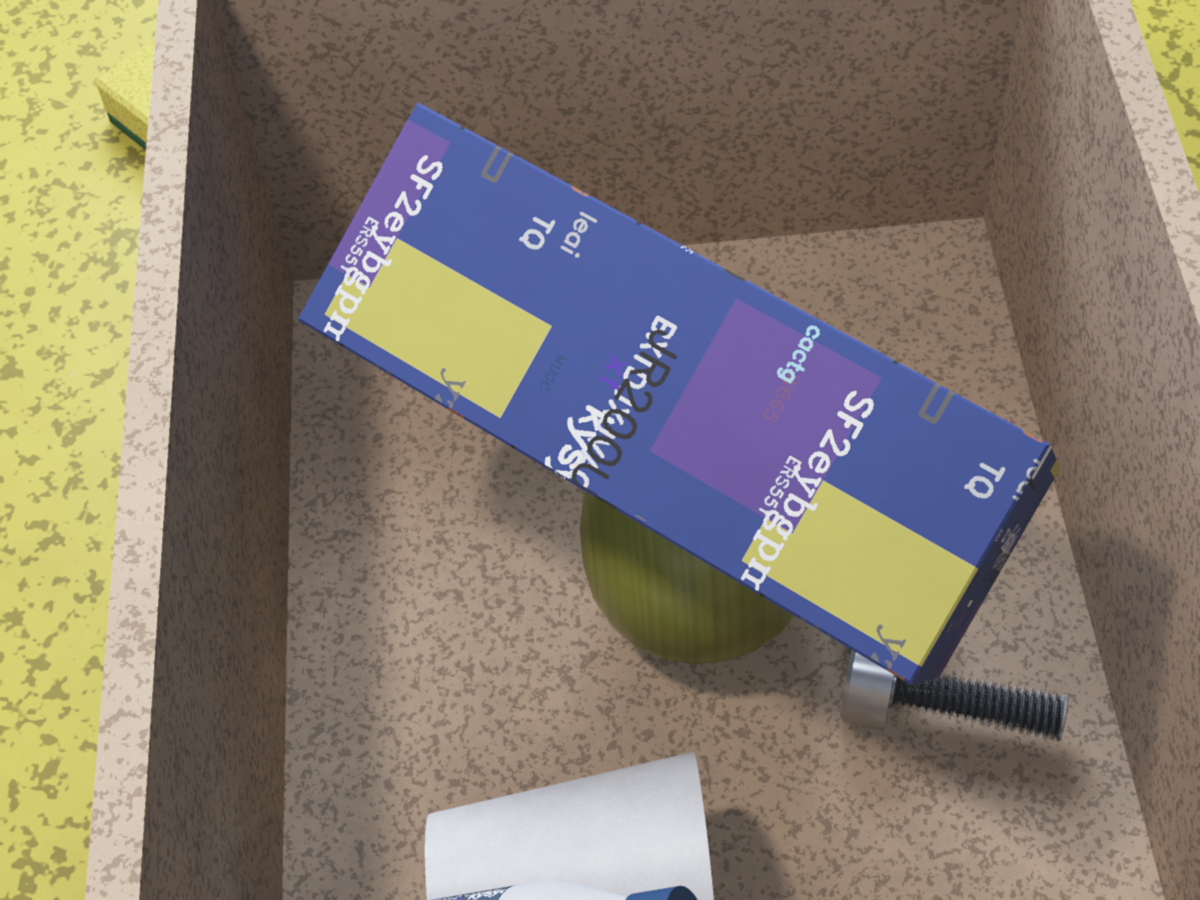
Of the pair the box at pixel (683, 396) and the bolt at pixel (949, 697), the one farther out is the bolt.
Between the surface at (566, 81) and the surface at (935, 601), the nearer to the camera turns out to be the surface at (935, 601).
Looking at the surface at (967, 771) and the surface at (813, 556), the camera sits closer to the surface at (813, 556).
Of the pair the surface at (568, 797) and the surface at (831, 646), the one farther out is the surface at (831, 646).
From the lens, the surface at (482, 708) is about 63cm away.
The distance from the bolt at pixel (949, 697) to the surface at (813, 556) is 14cm.
